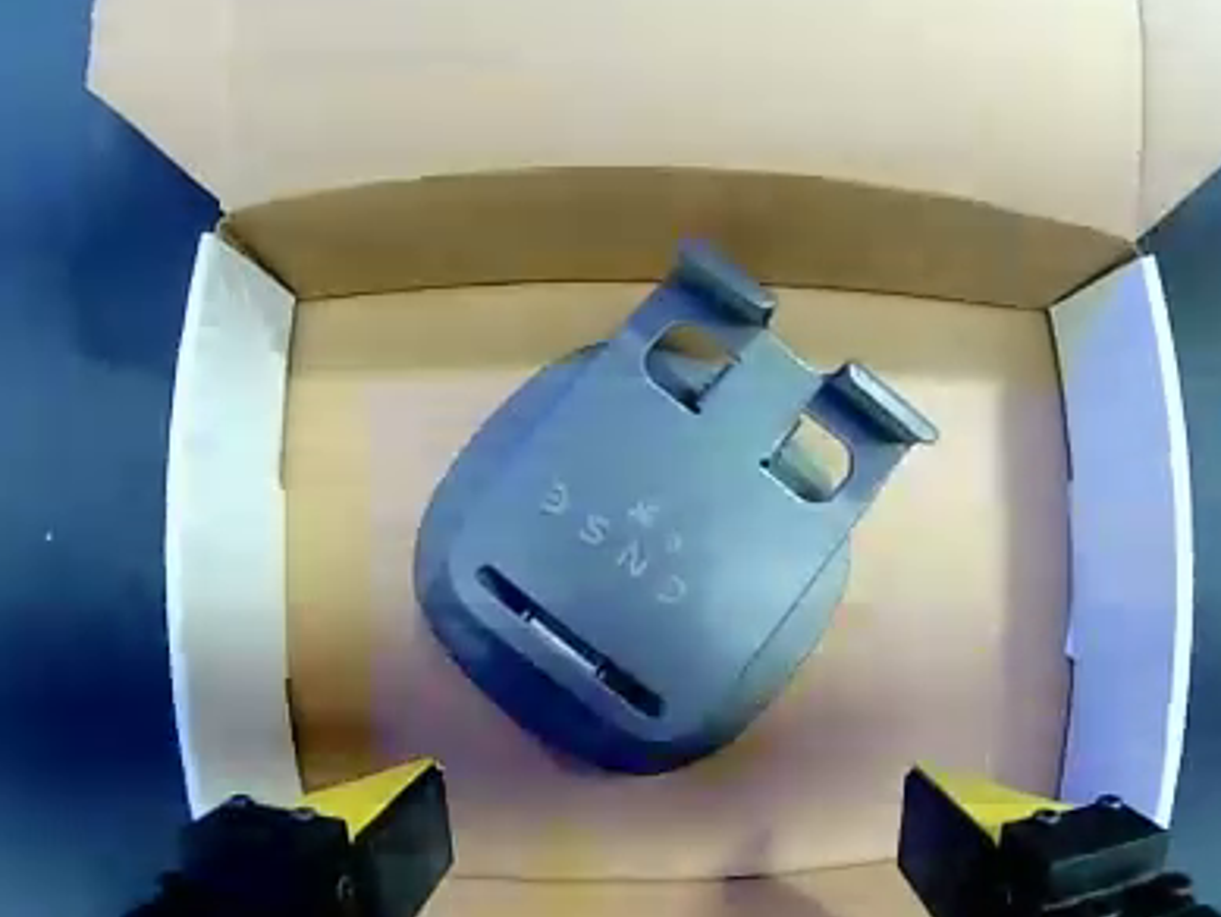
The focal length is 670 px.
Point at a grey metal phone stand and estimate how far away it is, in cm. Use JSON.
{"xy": [626, 588], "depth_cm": 11.2}
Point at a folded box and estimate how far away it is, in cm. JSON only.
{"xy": [236, 557], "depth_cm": 11.8}
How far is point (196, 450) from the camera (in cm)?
10.3
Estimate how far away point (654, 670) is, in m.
0.113
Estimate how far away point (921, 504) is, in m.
0.139
